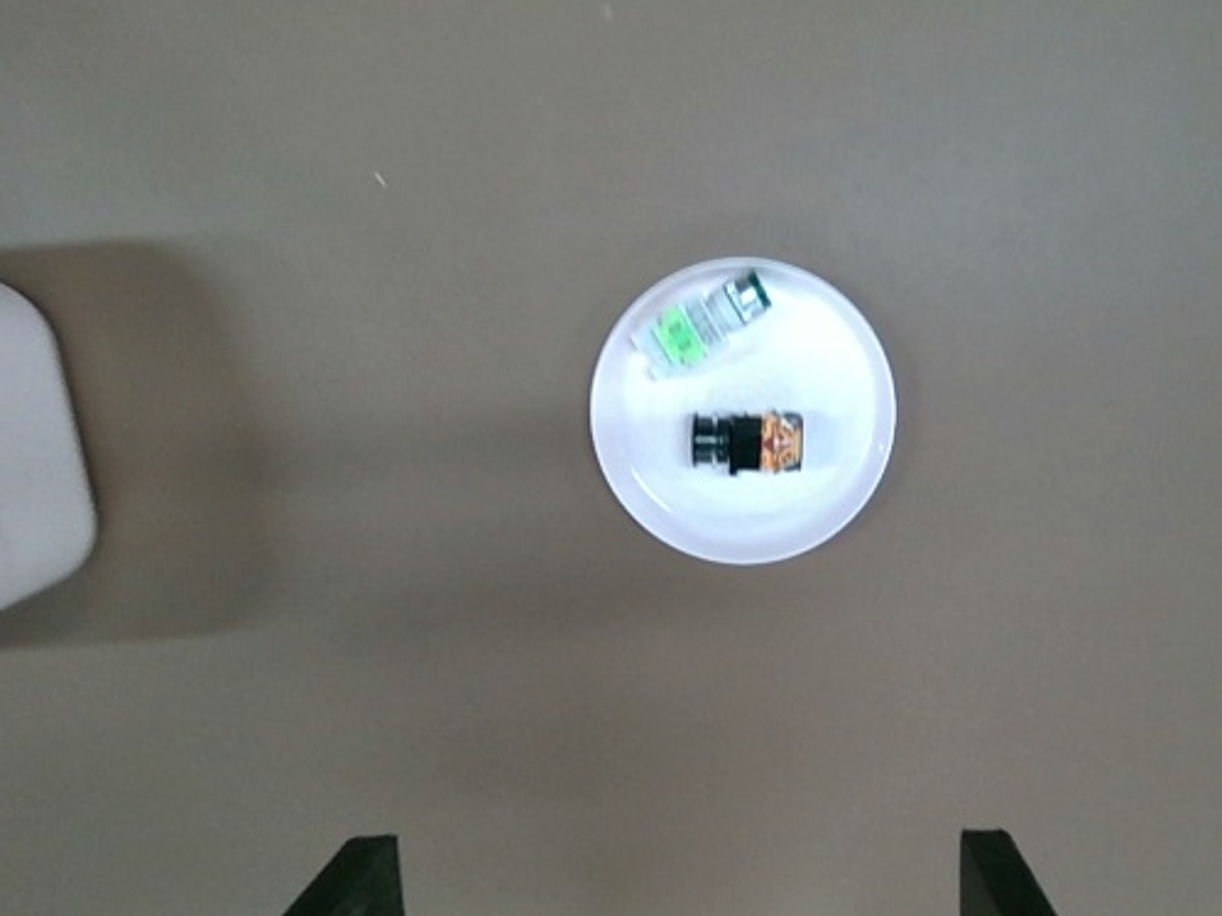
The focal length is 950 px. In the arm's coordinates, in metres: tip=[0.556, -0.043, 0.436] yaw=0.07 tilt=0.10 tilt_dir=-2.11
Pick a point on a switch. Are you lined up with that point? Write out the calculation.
Switch: at (748, 437)
Going straight down, the gripper lands at: (758, 467)
Error right in the picture ≈ -0.007 m
Error up in the picture ≈ 0.018 m
Picture right, in the arm's axes = (cos(yaw), sin(yaw)) = (cos(0.07), sin(0.07)) = (0.998, 0.070)
Picture up, in the arm's axes = (-sin(yaw), cos(yaw)) = (-0.070, 0.998)
Move = error right · picture right + error up · picture up = -0.007 · (0.998, 0.070) + 0.018 · (-0.070, 0.998) = (-0.008, 0.017) m
New position = tip + move = (0.556, -0.043) + (-0.008, 0.017) = (0.548, -0.026) m
Length of the move = √((-0.008)² + 0.017²) = 0.019 m
Lined up (within 0.02 m)? 0.019 < 0.02, so yes
